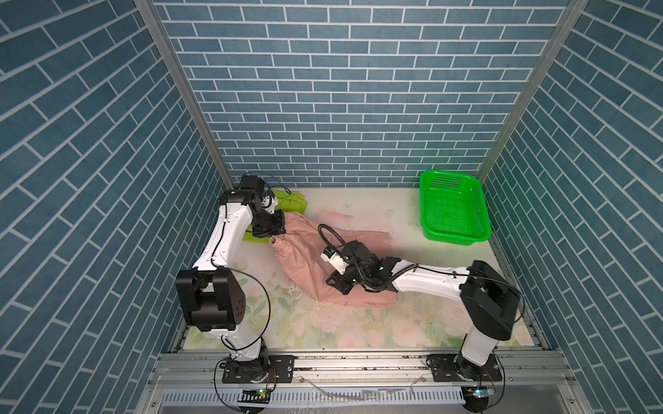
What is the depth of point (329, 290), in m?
0.888
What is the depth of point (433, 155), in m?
1.141
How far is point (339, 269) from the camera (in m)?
0.759
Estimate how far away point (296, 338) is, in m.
0.814
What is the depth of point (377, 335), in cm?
82.0
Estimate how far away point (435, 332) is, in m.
0.825
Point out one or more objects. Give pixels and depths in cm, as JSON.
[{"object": "green plastic basket", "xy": [454, 205], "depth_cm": 118.2}]
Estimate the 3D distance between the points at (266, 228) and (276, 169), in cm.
53.3
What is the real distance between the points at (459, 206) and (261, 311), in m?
0.939
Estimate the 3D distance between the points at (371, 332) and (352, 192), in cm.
63.3
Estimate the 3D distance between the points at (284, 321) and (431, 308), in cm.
50.3
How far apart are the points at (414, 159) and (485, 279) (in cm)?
76.6
